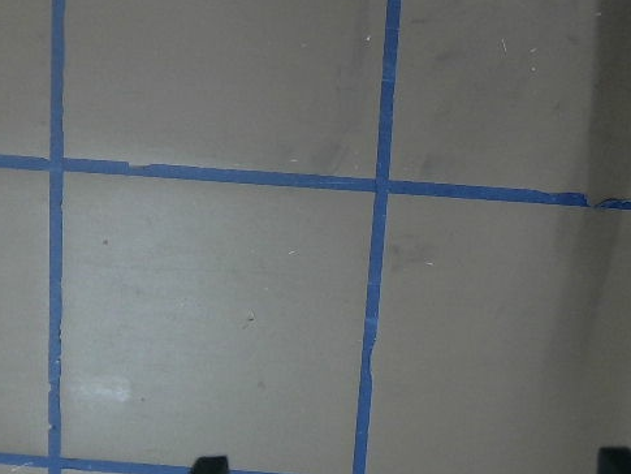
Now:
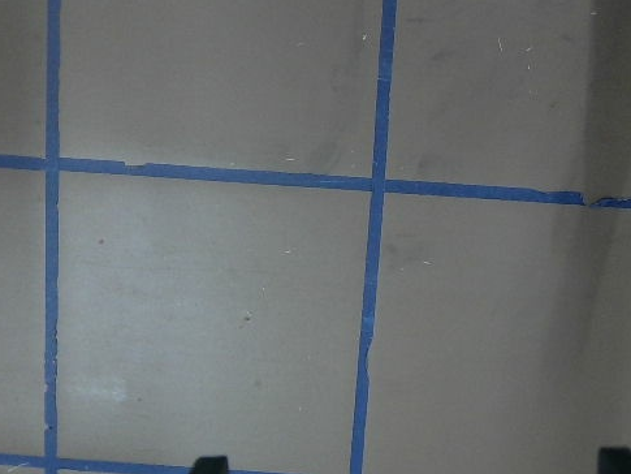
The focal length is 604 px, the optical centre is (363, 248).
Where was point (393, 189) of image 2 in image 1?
[397, 190]
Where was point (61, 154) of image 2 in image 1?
[65, 154]
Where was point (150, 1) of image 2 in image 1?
[154, 2]
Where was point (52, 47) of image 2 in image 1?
[56, 48]
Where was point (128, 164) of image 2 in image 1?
[131, 165]
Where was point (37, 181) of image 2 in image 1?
[41, 182]
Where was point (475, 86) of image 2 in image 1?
[479, 87]
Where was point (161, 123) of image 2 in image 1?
[165, 123]
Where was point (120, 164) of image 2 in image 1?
[124, 165]
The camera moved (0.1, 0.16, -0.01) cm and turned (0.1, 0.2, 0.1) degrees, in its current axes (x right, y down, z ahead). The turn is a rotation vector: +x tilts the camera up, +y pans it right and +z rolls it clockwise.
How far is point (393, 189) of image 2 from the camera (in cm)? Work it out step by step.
Same point in image 1: (397, 190)
Lens distortion: small
With the camera's turn undone = (397, 190) rotated by (-0.1, -0.2, -0.1) degrees = (395, 191)
Shift in x = 395 − 393 = 2 px, too small to triangulate
Estimated depth ≈ 45.2 cm
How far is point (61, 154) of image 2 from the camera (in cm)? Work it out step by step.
Same point in image 1: (65, 154)
Lens distortion: small
With the camera's turn undone = (65, 154) rotated by (-0.1, -0.2, -0.1) degrees = (62, 155)
Shift in x = 62 − 61 = 1 px, too small to triangulate
Estimated depth ≈ 45.1 cm
